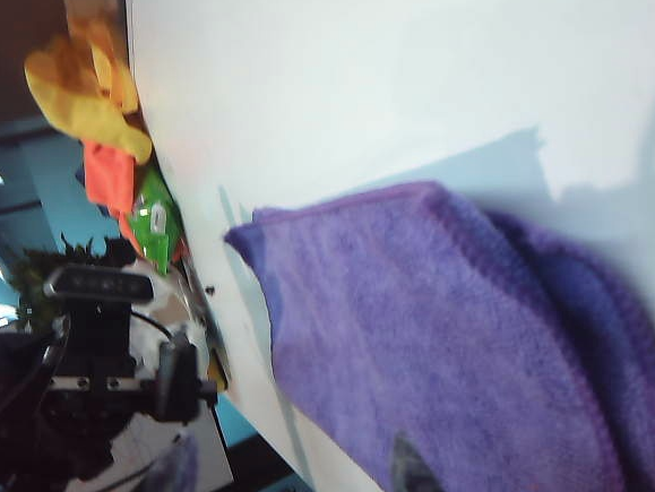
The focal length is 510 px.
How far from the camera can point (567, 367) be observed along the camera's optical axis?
123 mm

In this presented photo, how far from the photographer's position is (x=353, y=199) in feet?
0.674

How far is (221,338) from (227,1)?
62.2 cm

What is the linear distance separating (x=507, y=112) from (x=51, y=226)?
11.836 ft

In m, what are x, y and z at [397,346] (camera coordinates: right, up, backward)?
(0.029, -0.041, -0.212)

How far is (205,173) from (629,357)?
1.459ft

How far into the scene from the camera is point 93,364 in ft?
1.239

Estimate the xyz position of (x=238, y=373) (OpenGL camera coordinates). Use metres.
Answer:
(-0.133, -0.191, -0.780)

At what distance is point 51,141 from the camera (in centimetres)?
310.0

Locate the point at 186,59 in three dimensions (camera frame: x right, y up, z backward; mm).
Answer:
(-113, 149, -414)

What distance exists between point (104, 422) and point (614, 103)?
37.8 cm

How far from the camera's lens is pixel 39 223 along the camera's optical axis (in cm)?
329.8

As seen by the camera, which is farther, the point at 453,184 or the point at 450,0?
the point at 453,184

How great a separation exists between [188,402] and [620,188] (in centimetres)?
33.6

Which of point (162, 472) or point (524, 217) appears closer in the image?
point (162, 472)

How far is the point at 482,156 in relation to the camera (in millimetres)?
137

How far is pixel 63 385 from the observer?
35.8cm

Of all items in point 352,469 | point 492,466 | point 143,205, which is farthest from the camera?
point 143,205

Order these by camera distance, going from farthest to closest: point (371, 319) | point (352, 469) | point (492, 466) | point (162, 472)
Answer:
point (352, 469) > point (371, 319) > point (492, 466) > point (162, 472)

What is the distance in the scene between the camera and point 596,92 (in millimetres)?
100

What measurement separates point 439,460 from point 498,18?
16.2 cm

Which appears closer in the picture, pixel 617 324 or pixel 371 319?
pixel 617 324

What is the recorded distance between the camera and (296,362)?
1.154 feet
